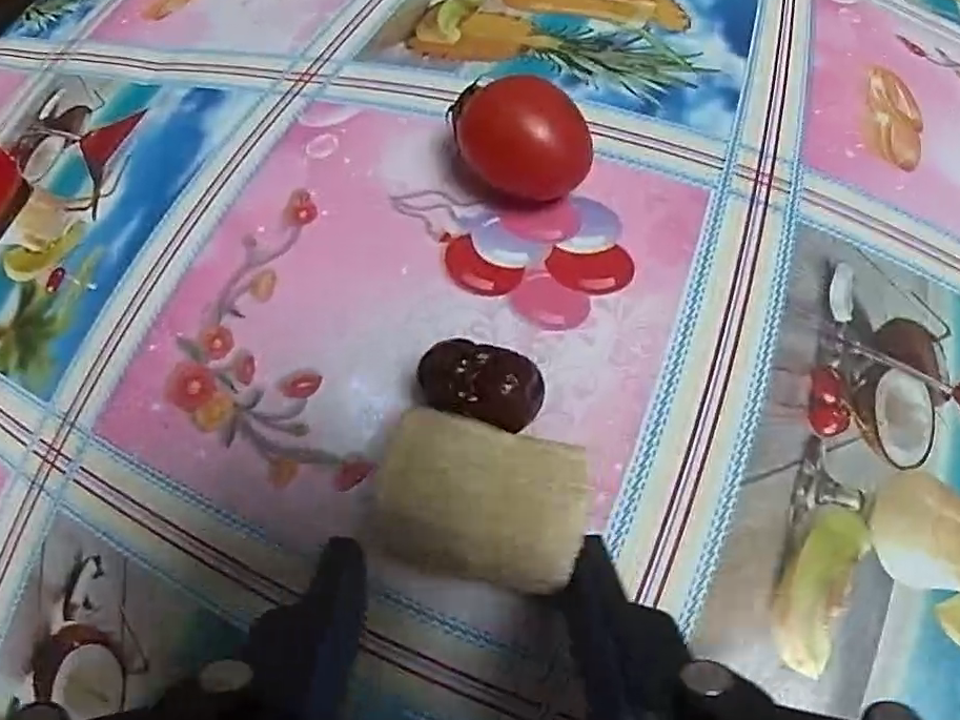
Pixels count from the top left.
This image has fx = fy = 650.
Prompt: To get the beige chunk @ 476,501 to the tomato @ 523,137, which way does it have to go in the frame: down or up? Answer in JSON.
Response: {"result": "up"}

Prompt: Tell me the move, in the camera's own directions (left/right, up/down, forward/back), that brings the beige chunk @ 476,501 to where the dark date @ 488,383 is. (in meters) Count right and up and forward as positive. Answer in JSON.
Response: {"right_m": 0.003, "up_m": 0.021, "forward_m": 0.014}

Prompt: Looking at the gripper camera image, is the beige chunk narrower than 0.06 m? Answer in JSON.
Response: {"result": true}

